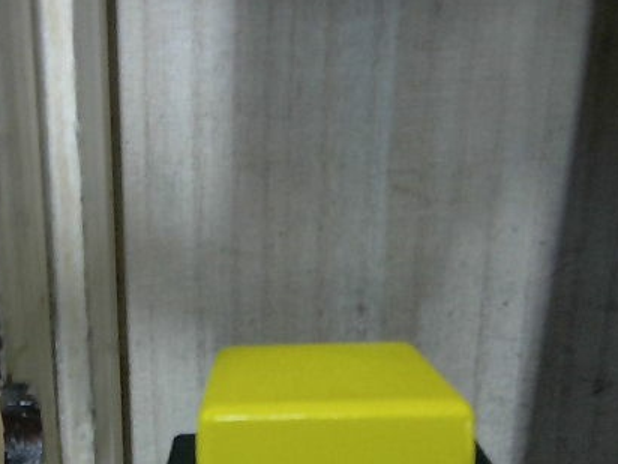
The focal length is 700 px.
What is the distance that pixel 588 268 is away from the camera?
21.6cm

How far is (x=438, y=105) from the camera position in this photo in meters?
0.202

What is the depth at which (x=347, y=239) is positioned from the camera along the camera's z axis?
208 millimetres

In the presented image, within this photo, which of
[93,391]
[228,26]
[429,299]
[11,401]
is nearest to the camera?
[11,401]

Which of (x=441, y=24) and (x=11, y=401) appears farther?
(x=441, y=24)

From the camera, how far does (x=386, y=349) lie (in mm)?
165

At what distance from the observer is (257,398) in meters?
0.133

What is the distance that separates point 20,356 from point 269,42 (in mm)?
106

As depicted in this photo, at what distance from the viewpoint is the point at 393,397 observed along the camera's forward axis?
13.4cm

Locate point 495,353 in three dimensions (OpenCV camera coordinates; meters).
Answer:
(0.057, 0.037, 0.219)

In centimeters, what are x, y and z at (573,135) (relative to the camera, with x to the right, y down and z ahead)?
(7.6, -2.7, 20.7)

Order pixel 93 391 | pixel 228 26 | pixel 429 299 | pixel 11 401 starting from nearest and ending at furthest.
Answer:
pixel 11 401 → pixel 93 391 → pixel 228 26 → pixel 429 299

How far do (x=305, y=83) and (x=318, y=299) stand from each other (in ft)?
0.208

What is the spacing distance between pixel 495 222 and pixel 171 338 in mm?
102

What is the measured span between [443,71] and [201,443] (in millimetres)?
124

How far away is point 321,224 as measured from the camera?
0.676 feet

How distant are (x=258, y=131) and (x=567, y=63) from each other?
88 millimetres

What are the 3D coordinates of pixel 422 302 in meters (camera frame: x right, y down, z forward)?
(0.034, 0.021, 0.213)

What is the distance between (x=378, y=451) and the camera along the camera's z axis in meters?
0.129

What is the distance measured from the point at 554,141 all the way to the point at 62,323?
0.471ft

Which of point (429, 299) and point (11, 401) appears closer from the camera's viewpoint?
point (11, 401)

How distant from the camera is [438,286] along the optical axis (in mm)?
213
